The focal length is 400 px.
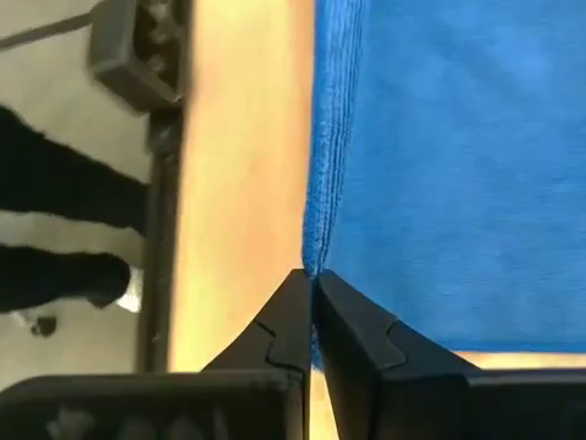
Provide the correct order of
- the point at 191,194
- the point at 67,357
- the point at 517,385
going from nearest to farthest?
the point at 517,385 < the point at 191,194 < the point at 67,357

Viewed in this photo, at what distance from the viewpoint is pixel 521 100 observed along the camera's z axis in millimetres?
176

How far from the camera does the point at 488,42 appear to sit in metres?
0.187

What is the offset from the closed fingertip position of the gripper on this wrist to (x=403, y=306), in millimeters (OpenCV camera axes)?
(38, 17, 58)

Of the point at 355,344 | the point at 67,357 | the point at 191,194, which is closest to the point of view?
the point at 355,344

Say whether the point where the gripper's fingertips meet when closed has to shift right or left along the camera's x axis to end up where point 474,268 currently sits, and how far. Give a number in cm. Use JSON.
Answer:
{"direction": "right", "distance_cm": 6.6}

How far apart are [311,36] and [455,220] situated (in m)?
0.125

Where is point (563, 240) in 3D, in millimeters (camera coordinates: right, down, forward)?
(106, 8, 158)

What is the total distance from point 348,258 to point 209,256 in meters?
0.070

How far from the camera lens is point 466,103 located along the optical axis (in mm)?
183

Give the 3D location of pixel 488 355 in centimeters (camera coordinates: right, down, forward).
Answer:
(7.6, 5.2, 15.5)

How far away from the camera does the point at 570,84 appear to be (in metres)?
0.172

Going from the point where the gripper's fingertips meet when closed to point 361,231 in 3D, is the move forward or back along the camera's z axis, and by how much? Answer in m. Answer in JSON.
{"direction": "forward", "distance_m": 0.070}

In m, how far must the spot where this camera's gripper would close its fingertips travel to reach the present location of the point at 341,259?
0.070

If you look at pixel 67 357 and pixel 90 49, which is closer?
pixel 90 49

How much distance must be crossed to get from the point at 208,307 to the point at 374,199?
9.4cm

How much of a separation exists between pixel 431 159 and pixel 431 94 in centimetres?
3.3

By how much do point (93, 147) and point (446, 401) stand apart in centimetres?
144.1

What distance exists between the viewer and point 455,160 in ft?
0.583

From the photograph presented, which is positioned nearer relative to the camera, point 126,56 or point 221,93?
point 126,56

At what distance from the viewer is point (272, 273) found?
0.188m

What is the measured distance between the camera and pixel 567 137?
0.167 metres

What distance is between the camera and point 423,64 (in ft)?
0.634

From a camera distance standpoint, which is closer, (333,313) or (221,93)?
(333,313)

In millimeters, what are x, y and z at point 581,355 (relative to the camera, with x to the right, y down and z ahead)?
(106, 49, 147)

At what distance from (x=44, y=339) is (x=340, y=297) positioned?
1.424 m

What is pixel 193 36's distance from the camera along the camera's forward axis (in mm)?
242
